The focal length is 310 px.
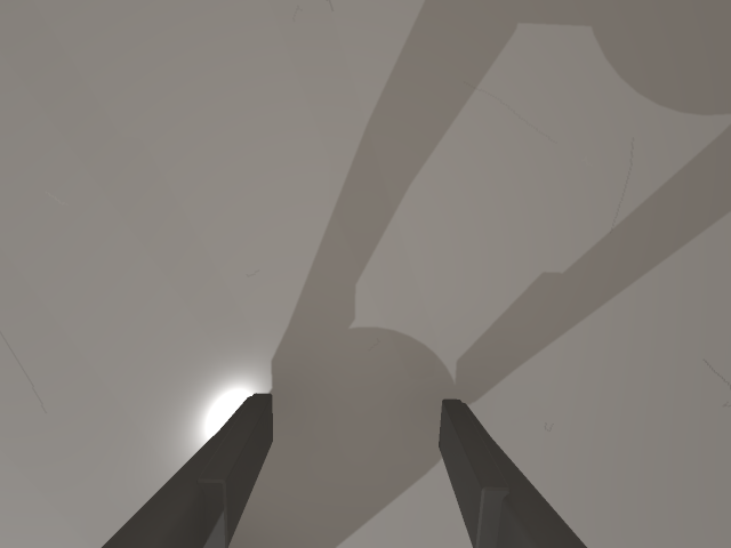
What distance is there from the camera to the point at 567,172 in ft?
0.361

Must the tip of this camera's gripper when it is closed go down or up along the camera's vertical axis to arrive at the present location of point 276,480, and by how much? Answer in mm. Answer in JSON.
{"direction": "down", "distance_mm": 34}

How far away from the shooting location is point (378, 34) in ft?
0.333

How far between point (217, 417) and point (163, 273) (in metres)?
0.061

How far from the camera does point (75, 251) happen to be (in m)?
0.115

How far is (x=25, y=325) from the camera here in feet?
0.393

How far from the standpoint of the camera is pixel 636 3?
0.329 ft

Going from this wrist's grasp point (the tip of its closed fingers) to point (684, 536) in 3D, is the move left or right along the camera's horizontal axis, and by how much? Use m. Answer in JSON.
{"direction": "right", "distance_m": 0.146}

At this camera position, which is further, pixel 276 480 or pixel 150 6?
pixel 276 480

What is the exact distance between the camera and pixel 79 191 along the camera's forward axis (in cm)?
11.0

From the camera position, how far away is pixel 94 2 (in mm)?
99

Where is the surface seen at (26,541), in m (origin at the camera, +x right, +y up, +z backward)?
(-0.150, -0.119, -0.139)

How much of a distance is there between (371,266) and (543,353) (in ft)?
0.248

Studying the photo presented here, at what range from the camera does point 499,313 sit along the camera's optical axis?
4.72 inches

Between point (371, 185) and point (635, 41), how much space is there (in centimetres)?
9.7

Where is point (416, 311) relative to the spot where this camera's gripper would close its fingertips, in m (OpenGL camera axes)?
(0.023, 0.039, -0.005)

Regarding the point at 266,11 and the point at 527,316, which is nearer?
the point at 266,11

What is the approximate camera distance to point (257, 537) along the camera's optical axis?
0.139 meters

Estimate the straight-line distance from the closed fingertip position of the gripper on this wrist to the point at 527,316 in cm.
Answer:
7.5

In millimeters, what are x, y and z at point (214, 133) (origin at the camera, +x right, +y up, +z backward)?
(-51, 48, -107)

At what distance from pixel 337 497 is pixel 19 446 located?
0.437 feet

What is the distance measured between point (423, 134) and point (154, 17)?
9.4 centimetres

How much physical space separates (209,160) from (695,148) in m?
0.168

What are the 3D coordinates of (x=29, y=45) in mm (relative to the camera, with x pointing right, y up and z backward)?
(-109, 74, -102)
